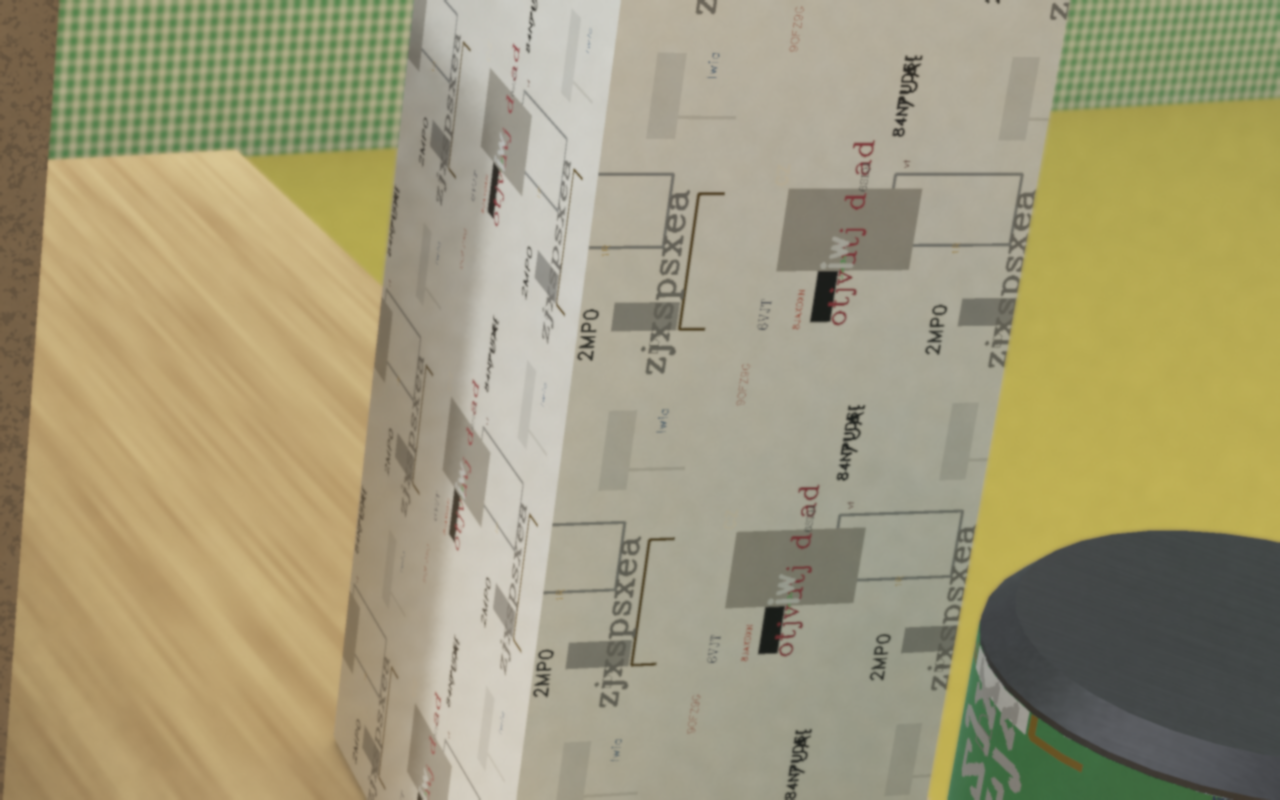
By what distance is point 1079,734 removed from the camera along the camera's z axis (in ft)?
1.59

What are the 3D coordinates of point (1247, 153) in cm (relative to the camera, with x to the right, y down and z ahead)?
(58.6, -23.8, 370.8)

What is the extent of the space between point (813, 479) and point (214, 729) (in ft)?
0.49

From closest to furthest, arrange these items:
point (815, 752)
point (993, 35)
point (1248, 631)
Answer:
point (1248, 631), point (993, 35), point (815, 752)

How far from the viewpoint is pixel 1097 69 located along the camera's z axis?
12.328 ft

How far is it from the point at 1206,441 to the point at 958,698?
0.55 metres

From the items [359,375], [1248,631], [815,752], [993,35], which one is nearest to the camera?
[1248,631]

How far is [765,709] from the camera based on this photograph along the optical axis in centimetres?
59.2

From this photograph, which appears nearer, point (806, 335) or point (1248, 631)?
point (1248, 631)

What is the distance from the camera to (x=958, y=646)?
8.666 feet

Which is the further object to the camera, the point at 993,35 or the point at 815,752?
the point at 815,752

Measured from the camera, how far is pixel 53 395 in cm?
79.8

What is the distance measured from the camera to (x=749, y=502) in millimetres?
575

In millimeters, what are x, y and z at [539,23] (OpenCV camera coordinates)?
(-15, -55, 566)

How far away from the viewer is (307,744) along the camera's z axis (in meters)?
0.68

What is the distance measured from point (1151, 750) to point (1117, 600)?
37 mm

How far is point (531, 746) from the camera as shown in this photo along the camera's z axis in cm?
58.0

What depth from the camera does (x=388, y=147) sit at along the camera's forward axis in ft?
11.20

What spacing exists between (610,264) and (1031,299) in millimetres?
2743

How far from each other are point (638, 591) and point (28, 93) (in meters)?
0.12

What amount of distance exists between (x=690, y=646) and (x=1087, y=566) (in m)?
0.08

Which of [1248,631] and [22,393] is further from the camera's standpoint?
[22,393]

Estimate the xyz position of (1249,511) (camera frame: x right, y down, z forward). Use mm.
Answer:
(462, 85, 2918)
